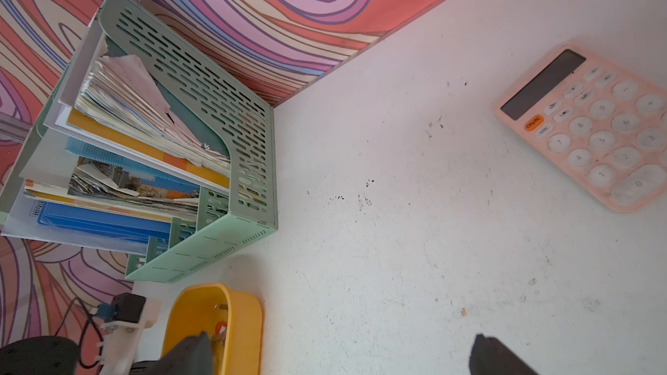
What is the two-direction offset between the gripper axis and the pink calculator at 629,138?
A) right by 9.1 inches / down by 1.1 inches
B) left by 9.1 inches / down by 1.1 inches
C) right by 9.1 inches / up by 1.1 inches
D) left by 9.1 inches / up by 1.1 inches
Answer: C) right by 9.1 inches / up by 1.1 inches
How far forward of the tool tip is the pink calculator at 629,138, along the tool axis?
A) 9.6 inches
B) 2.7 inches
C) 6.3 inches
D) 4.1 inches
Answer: C) 6.3 inches
